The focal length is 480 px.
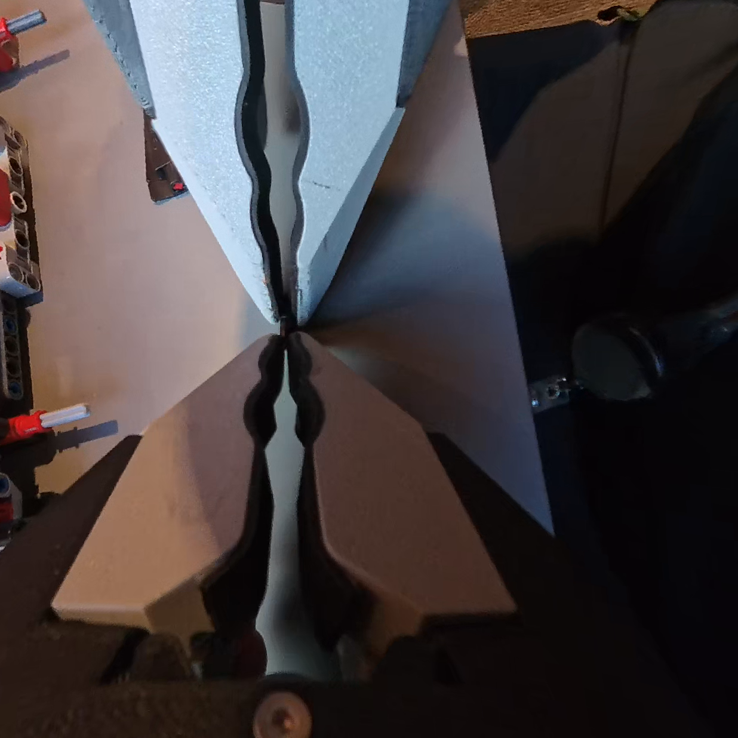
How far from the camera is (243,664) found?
0.13 metres

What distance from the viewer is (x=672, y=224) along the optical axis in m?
0.20

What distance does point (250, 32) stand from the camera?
0.11m

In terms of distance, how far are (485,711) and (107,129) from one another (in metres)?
0.21

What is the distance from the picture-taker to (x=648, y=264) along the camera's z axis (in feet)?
0.67

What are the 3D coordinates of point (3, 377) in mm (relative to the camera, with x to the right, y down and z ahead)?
(-123, 2, 142)

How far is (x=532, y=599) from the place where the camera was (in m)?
0.07

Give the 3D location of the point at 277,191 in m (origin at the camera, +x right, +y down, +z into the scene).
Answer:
(-0.034, -0.062, 0.167)

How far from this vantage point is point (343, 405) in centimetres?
10.3

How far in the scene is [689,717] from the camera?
19.9 cm

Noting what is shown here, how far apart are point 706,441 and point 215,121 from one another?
171 mm

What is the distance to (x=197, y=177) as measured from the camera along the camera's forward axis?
0.392ft

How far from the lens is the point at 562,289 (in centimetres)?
24.5

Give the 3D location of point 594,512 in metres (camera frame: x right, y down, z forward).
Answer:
(0.088, 0.059, 0.214)
